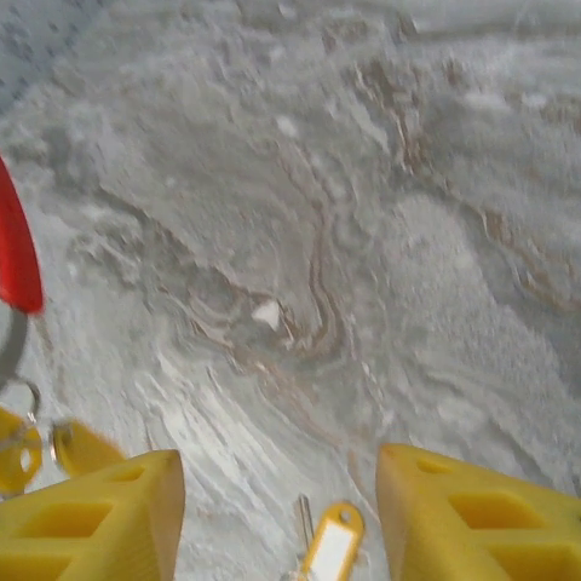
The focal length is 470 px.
Determine whether the yellow key near (x=5, y=471) is positioned to the right of the gripper in the frame.
A: Yes B: No
-> B
Does the yellow tag near (x=331, y=556) lie on the left-hand or right-hand side of the gripper?
A: right B: left
-> A
How far should I advance the hand so its fingertips are level with the yellow tag near (x=331, y=556)?
A: 14.2 in B: 3.3 in C: 1.6 in D: 6.8 in
-> B
Compute the depth of the yellow key near (x=5, y=471) in camera coordinates.
A: 9.3 in B: 5.4 in
-> B
